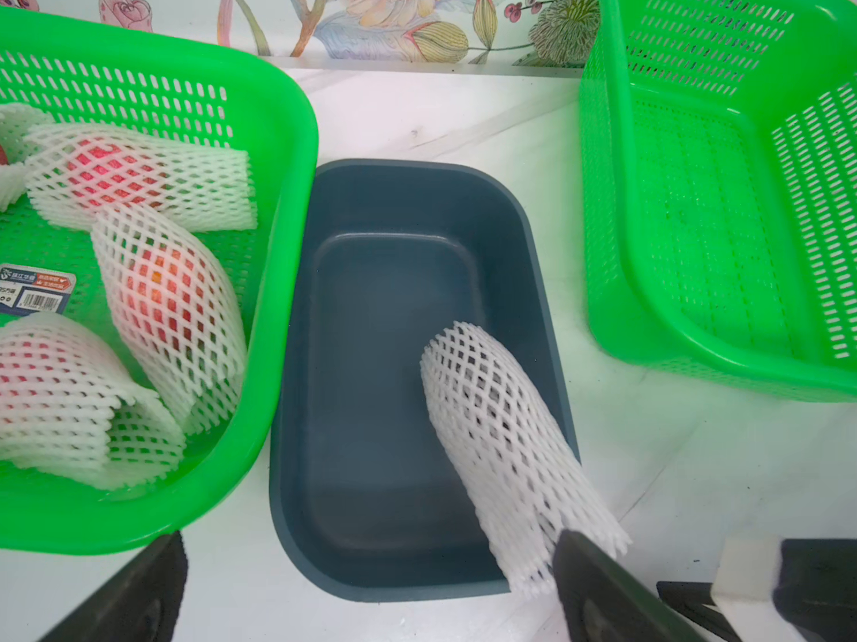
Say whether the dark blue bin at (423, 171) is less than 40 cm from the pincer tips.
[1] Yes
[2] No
1
